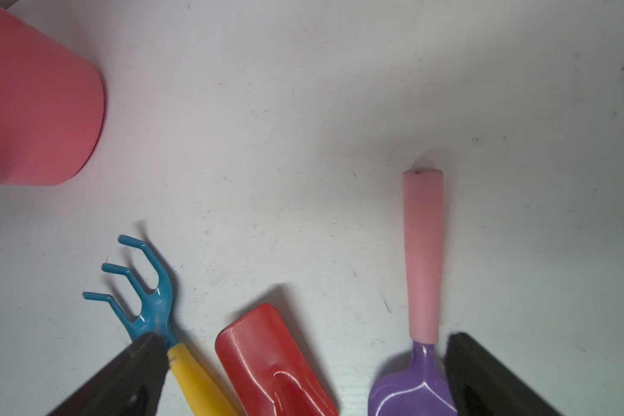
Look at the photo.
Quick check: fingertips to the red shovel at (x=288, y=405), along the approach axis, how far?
6.0 cm ahead.
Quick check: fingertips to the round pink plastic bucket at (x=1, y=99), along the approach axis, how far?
19.0 cm ahead.
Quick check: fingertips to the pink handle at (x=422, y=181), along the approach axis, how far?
10.4 cm ahead.
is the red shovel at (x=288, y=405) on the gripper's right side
No.
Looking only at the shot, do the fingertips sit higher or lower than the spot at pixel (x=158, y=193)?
In the shot, the fingertips appear lower than the spot at pixel (x=158, y=193).
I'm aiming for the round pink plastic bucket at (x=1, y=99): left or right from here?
I'd say left.
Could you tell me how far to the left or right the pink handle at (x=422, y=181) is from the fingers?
It comes to 7.4 cm to the right.
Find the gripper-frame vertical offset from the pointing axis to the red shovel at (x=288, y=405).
In gripper coordinates, the vertical correction needed to align with the red shovel at (x=288, y=405) is 14.6 cm down.
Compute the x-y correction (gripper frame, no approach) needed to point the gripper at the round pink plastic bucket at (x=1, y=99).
Go 26.8 cm to the left and 3.7 cm up.
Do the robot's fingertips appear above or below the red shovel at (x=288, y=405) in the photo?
The robot's fingertips appear above the red shovel at (x=288, y=405) in the photo.
